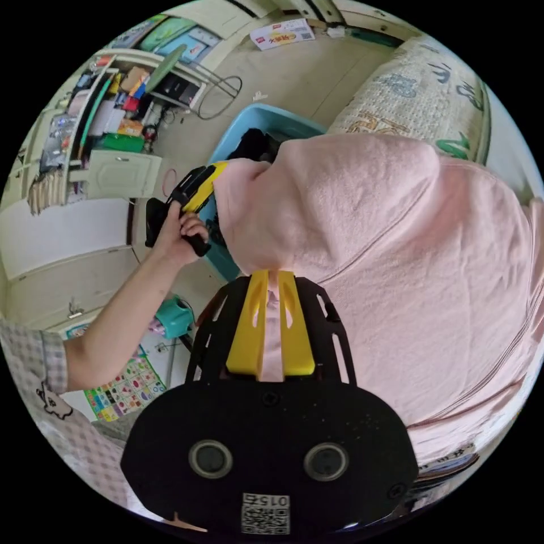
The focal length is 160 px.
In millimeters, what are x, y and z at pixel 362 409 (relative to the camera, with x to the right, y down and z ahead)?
(30, 45, 39)

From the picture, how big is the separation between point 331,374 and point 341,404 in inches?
0.61

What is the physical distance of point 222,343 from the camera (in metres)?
0.069

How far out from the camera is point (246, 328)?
7.6 cm

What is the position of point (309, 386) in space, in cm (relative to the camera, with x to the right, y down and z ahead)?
(1.2, 3.8, 4.8)

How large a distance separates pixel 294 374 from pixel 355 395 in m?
0.026

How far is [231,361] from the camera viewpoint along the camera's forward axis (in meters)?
0.062

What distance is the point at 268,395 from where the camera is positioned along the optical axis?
4.7cm

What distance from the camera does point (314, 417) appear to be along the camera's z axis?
39 mm

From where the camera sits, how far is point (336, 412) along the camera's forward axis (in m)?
0.039

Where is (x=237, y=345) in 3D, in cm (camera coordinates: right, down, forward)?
(-1.7, 3.1, 6.8)

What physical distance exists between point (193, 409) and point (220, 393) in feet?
0.037

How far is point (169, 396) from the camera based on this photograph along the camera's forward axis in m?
0.041

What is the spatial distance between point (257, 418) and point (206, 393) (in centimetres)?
2.0

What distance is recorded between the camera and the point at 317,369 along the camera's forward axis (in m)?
0.060

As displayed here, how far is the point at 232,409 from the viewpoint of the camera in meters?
0.041
